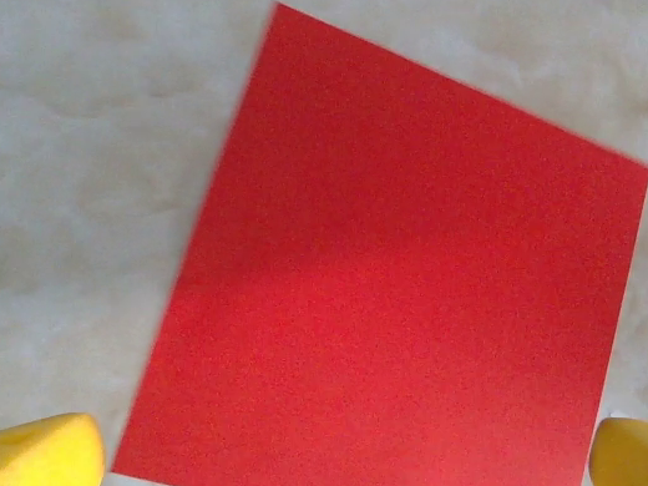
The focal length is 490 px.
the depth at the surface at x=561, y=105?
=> Approx. 9.1 in.
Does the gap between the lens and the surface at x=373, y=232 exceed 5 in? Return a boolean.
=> True
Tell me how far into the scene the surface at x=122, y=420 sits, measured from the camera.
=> Approx. 7.0 in.
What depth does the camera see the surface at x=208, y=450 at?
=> Approx. 7.2 in.
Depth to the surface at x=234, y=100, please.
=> Approx. 7.8 in.
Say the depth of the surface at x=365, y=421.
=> Approx. 7.7 in.
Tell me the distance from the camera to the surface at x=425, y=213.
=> Approx. 8.3 in.
